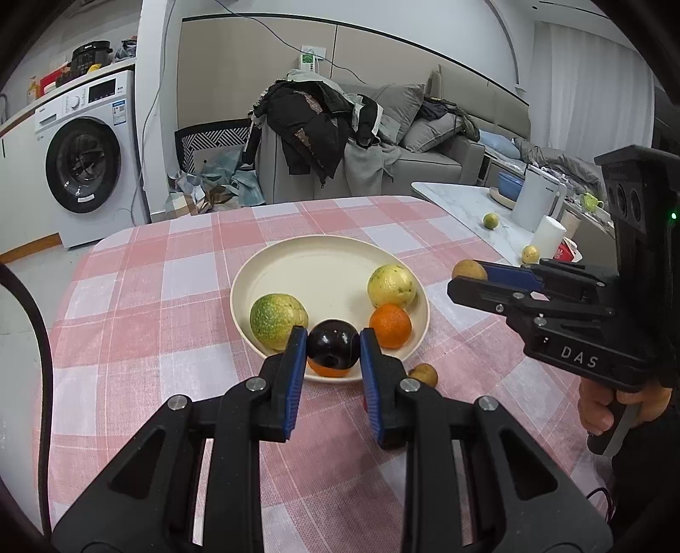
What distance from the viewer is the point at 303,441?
157 millimetres

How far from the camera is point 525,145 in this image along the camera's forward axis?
5.662 ft

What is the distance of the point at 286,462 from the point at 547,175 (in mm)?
1003

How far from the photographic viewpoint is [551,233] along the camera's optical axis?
514 mm

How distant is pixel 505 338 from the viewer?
0.25 meters

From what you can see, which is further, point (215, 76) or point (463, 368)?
point (215, 76)

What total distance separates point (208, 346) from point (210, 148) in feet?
5.25

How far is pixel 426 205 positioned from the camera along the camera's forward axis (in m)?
0.51

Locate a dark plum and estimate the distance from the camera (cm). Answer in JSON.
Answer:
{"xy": [332, 349], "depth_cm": 10.9}

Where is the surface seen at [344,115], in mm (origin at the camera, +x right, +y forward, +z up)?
(56, 1053, 691)

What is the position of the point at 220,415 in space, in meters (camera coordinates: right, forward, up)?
(-0.032, 0.061, -0.042)

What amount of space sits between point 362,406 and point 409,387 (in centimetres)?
13.3

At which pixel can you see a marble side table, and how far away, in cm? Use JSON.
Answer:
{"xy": [468, 209], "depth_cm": 78.0}

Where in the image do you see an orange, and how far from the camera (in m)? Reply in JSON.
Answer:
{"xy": [390, 326], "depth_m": 0.212}

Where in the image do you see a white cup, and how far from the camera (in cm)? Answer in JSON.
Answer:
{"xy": [549, 236], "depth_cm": 52.0}

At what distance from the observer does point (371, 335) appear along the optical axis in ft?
0.35

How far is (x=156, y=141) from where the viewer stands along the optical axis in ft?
2.87

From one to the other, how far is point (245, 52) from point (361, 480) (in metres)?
1.84

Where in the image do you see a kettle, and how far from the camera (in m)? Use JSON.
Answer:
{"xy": [538, 200], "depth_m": 0.672}

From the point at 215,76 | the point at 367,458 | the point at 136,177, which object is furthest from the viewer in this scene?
the point at 215,76

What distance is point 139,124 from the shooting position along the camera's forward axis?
0.78 m

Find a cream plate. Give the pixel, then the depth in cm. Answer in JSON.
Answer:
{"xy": [323, 272], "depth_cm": 29.9}

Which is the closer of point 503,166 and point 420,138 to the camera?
point 503,166
